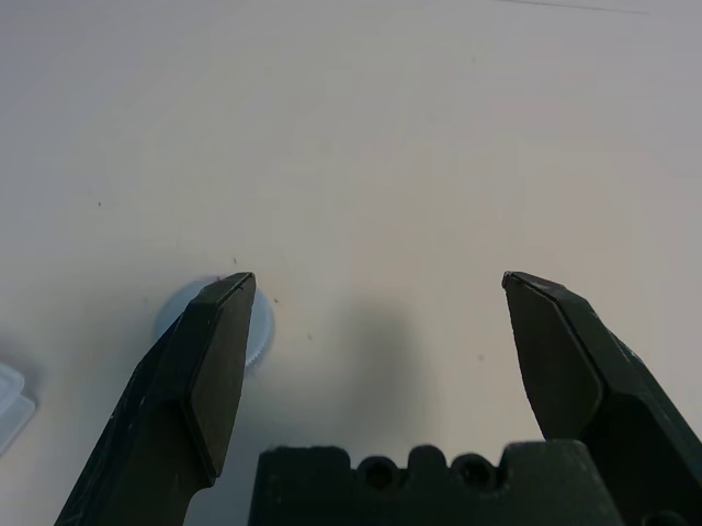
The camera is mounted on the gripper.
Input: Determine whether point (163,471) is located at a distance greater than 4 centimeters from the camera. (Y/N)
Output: Y
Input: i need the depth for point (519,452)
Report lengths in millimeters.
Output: 62 millimeters
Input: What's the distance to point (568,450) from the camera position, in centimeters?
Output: 6.2 centimeters
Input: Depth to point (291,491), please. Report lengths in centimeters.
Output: 5.8 centimeters
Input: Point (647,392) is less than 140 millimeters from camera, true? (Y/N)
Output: Y
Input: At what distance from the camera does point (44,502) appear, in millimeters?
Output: 147 millimeters
